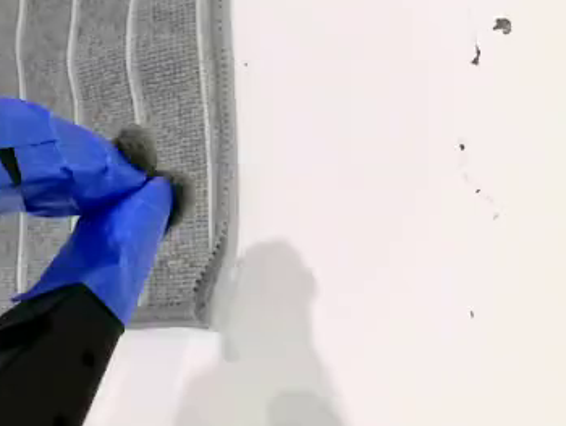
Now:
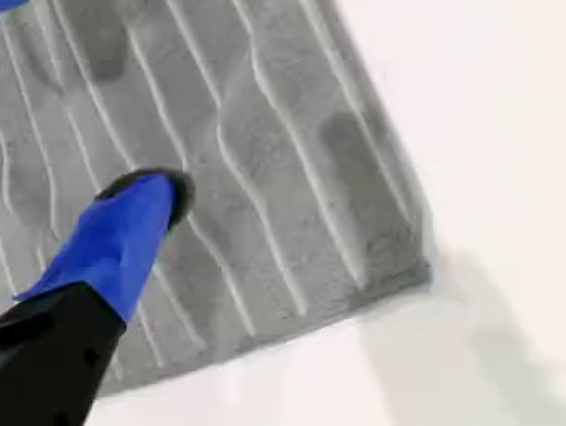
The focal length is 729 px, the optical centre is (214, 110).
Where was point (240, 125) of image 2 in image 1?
[93, 66]
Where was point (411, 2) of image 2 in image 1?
out of view
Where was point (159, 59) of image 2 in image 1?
out of view
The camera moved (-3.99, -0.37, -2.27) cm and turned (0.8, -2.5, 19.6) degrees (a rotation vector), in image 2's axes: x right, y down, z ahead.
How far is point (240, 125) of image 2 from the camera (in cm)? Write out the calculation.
Match in image 1: (93, 66)
Lens distortion: small
With the camera's turn undone = (93, 66) rotated by (-0.8, 2.5, -19.6) degrees = (119, 114)
Parallax in x = 119 - 240 = -121 px
Pixels from centre = 119 - 214 = -95 px
Depth = (focal length * move right - pixels from centre * move ahead) / parallax = (729 * (-3.99) - (-95) * (-2.27)) / (-121) = (-2908.71 - 215.65) / (-121) = -3124.36 / (-121) = 25.8 cm
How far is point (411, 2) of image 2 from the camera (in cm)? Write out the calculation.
Match in image 1: out of view, so can't triangulate
Depth: about 22.2 cm
